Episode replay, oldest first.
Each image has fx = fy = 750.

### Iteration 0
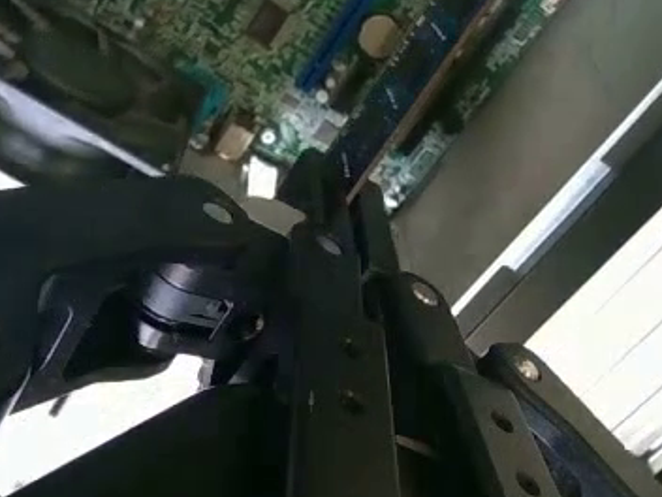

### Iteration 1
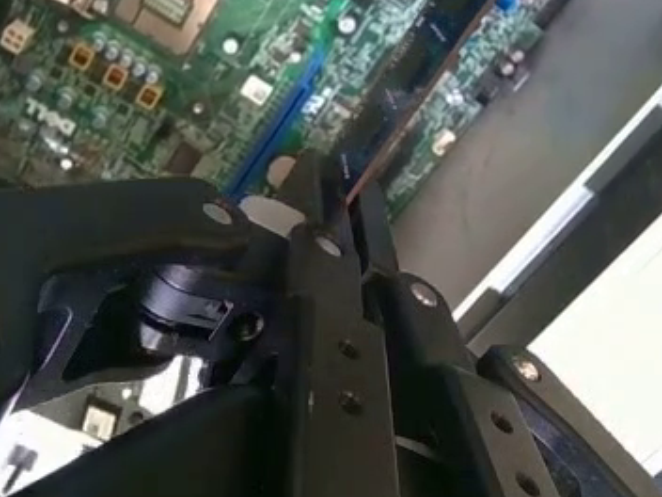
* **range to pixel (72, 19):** 34.8 centimetres
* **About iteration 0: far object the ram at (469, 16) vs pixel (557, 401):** the ram at (469, 16)
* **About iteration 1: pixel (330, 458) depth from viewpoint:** 7.3 centimetres
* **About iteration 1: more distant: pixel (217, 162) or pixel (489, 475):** pixel (217, 162)
